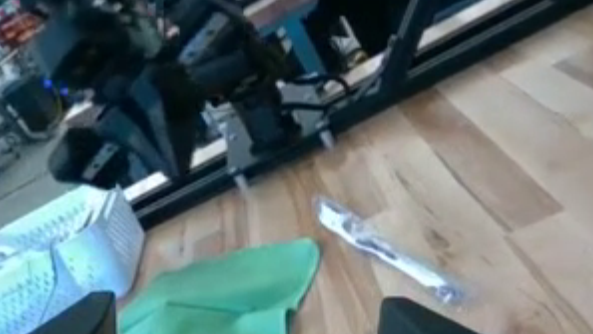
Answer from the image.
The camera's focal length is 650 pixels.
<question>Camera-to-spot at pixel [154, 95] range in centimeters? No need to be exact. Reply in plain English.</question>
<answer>Roughly 45 centimeters.</answer>
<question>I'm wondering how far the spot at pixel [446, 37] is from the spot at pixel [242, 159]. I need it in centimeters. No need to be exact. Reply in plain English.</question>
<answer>Roughly 26 centimeters.</answer>
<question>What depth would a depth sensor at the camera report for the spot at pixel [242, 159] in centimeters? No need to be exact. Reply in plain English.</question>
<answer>The depth is 75 centimeters.</answer>
